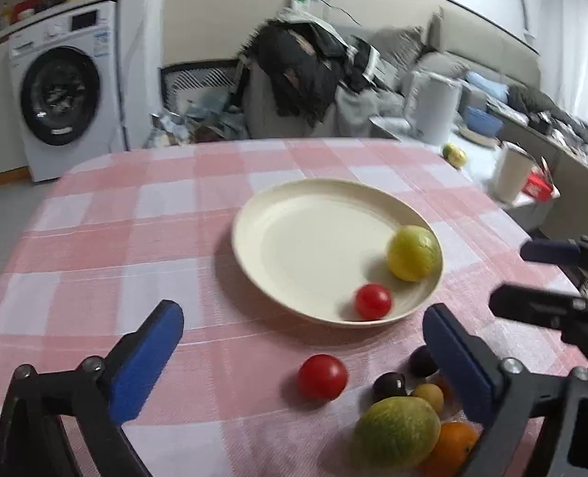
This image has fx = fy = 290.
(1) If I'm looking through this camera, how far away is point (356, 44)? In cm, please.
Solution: 107.6
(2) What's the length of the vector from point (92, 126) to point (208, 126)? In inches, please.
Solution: 23.3
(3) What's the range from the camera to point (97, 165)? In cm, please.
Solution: 35.1
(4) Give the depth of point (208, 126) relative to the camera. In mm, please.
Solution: 1333
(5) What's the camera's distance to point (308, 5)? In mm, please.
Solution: 1196
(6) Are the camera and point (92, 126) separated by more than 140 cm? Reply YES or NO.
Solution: NO
